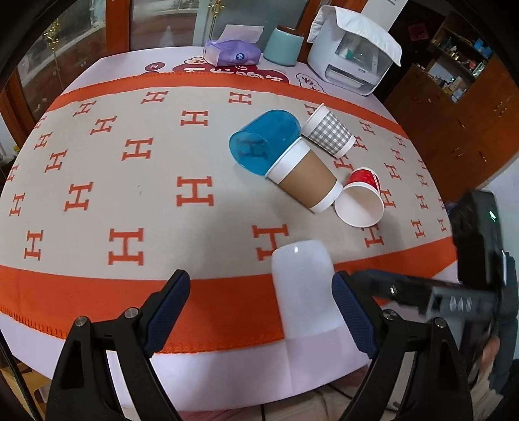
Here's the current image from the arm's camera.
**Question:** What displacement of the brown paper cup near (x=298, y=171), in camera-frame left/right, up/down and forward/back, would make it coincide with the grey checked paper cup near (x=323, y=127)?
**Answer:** right: 61 millimeters, up: 95 millimeters and forward: 68 millimeters

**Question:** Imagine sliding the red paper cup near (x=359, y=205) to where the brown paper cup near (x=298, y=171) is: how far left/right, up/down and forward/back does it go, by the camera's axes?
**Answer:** left: 98 millimeters, up: 35 millimeters and back: 37 millimeters

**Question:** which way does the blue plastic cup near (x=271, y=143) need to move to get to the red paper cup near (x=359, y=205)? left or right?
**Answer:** right

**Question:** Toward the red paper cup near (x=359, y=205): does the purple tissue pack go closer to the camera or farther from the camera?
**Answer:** closer

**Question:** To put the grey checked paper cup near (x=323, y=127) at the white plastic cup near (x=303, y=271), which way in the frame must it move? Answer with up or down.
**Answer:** down

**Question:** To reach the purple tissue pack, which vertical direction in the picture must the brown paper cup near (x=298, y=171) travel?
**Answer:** up

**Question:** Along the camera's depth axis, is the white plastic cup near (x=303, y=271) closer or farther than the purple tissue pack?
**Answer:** closer

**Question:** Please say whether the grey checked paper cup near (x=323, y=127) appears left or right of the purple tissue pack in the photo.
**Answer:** right

